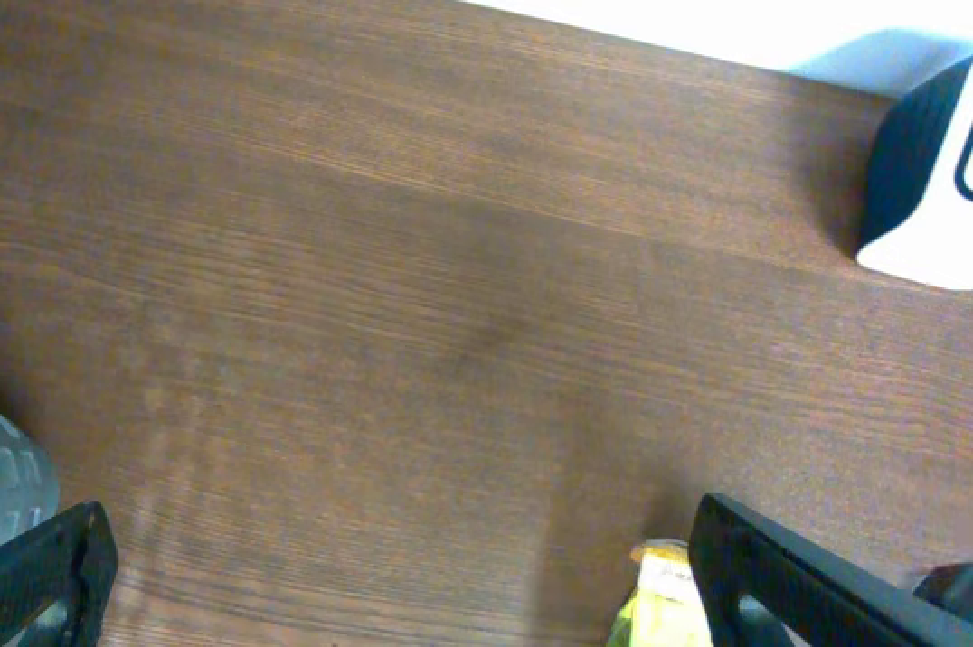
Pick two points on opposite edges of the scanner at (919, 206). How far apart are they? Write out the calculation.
True size ≈ 12.9 cm
Opposite edges: (919, 84), (919, 282)
Apparent size = 282 - 84 = 198 px
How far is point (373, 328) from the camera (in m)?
0.360
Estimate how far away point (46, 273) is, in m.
0.351
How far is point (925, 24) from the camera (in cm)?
37.0
